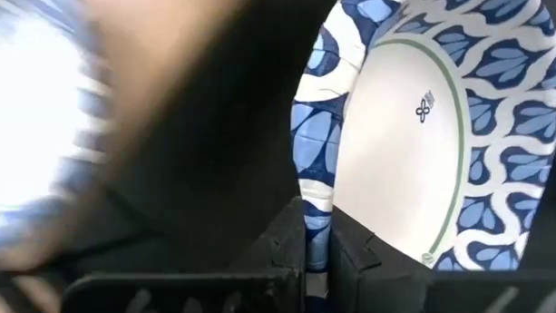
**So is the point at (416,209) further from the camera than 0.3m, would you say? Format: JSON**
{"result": false}

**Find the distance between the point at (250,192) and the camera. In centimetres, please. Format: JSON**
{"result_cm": 33.4}

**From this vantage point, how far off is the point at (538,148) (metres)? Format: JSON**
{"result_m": 0.157}

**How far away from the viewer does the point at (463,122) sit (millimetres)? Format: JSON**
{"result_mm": 173}

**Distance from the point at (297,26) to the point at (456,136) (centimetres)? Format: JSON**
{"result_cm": 23.1}

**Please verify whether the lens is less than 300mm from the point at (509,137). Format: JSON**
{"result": true}

